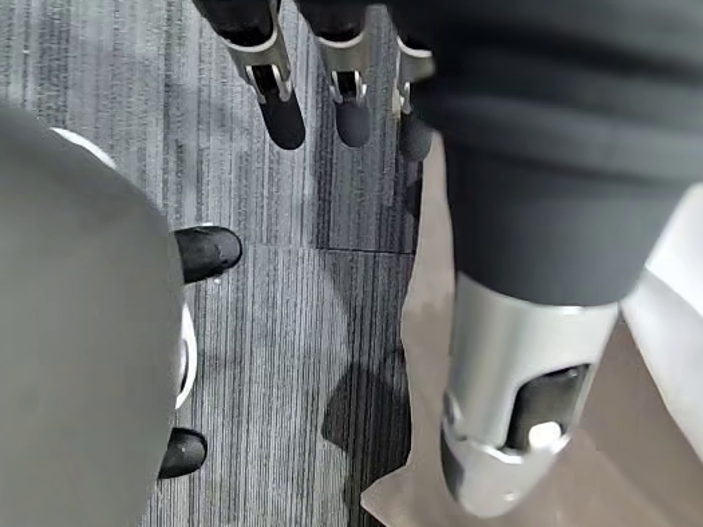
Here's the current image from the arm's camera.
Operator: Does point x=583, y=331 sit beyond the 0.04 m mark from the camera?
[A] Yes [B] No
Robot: A
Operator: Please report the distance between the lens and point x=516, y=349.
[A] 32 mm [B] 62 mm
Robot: B
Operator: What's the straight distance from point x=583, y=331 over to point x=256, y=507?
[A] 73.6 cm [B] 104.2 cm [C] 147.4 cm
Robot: A
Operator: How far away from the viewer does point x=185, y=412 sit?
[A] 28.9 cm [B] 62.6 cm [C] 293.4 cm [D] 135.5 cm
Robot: B
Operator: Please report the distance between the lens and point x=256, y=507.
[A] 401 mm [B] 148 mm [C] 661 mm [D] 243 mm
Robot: C
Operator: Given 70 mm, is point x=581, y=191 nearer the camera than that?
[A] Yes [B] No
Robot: A
